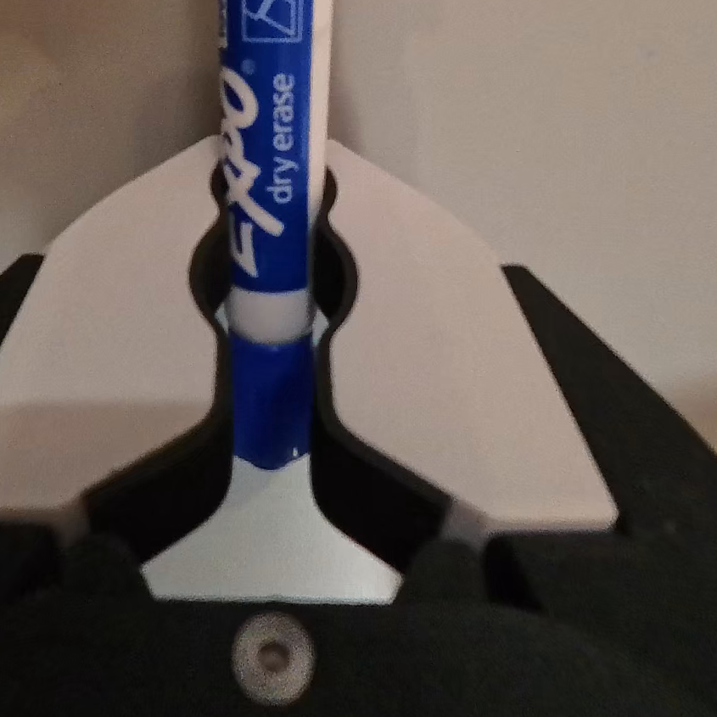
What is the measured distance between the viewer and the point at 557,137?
0.150 metres

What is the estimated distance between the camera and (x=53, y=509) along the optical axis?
0.067 m

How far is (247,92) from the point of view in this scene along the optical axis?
9.5cm

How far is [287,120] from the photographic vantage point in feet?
0.320

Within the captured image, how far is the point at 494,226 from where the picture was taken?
0.522 feet

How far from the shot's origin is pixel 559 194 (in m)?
0.158

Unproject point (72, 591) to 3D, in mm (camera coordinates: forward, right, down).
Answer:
(62, -25, 18)

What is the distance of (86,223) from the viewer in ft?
0.317

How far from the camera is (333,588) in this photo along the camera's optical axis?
0.207 meters

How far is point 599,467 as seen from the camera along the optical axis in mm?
78
